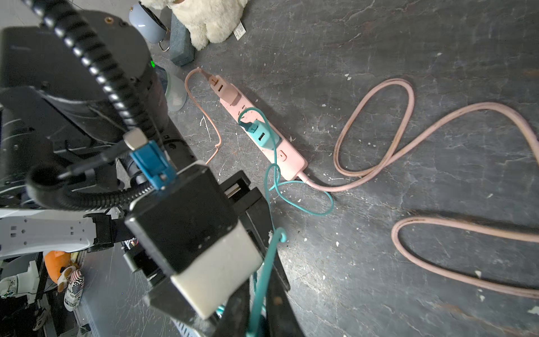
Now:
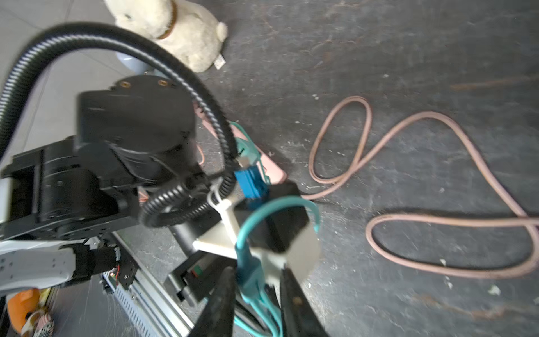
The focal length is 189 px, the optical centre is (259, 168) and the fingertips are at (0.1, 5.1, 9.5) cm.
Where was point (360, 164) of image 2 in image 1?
[394, 158]
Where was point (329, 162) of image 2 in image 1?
[357, 153]
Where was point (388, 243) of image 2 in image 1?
[416, 247]
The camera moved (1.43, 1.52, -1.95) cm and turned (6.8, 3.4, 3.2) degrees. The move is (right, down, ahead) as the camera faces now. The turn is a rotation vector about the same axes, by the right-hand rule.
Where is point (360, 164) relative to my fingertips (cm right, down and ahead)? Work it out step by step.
Same point in image 1: (394, 158)
Lens distortion: small
With the camera's turn undone = (394, 158) rotated by (-6.8, -3.4, -3.2) degrees = (377, 173)
Parallax in x = 377 - 360 = 17 px
Pixels from centre = 377 - 259 = 118 px
Depth = (focal length * move right - pixels from centre * move ahead) / parallax = (189 * 1.43 - 118 * (-1.95)) / 17 = (270.27 - (-230.1)) / 17 = 500.37 / 17 = 29.4 cm
Right of the camera = (x - centre x) * depth / focal length = (360 - 259) * 29.4 / 189 = 15.7 cm
Down from the camera = (y - centre y) * depth / focal length = (164 - 168) * 29.4 / 189 = -0.6 cm
From the fingertips = (right, down, depth) - fingertips = (15.7, -0.6, 29.4) - (0.1, 5.1, 9.5) = (15.6, -5.7, 19.9) cm
Would closing now pinch that exact spot? no
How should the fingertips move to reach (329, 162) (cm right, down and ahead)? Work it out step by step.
Same point in image 1: (357, 153)
Lens distortion: small
With the camera's turn undone = (357, 153) rotated by (-6.8, -3.4, -3.2) degrees = (342, 171)
Parallax in x = 342 - 329 = 13 px
Pixels from centre = 342 - 259 = 83 px
Depth = (focal length * move right - pixels from centre * move ahead) / parallax = (189 * 1.43 - 83 * (-1.95)) / 13 = (270.27 - (-161.85)) / 13 = 432.12 / 13 = 33.2 cm
Right of the camera = (x - centre x) * depth / focal length = (329 - 259) * 33.2 / 189 = 12.3 cm
Down from the camera = (y - centre y) * depth / focal length = (162 - 168) * 33.2 / 189 = -1.1 cm
From the fingertips = (right, down, depth) - fingertips = (12.3, -1.1, 33.2) - (0.1, 5.1, 9.5) = (12.2, -6.2, 23.7) cm
Would closing now pinch that exact spot? no
